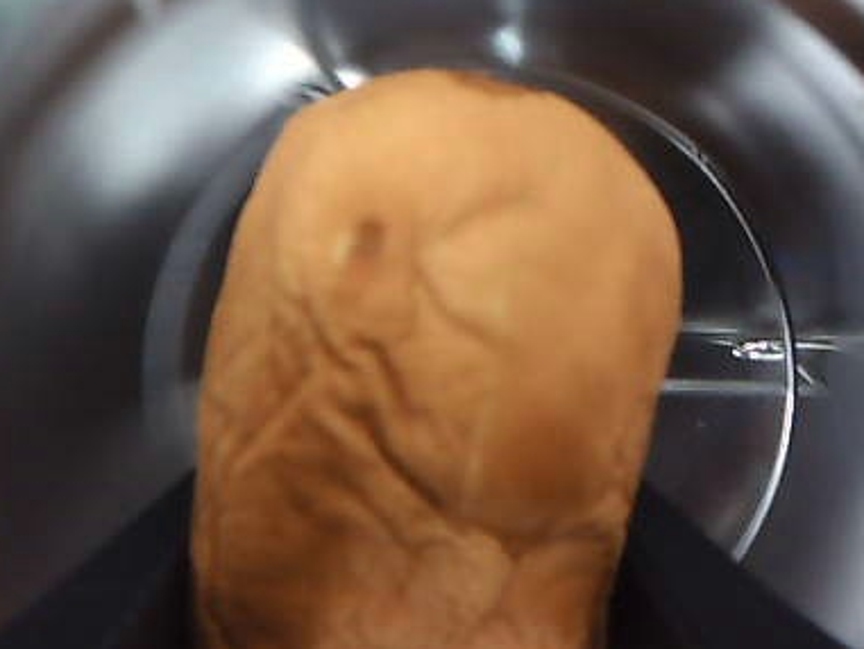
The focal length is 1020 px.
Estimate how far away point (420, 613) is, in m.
0.085
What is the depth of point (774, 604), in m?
0.085
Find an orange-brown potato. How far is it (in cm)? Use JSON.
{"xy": [429, 427], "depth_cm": 8.4}
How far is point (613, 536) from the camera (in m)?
0.093
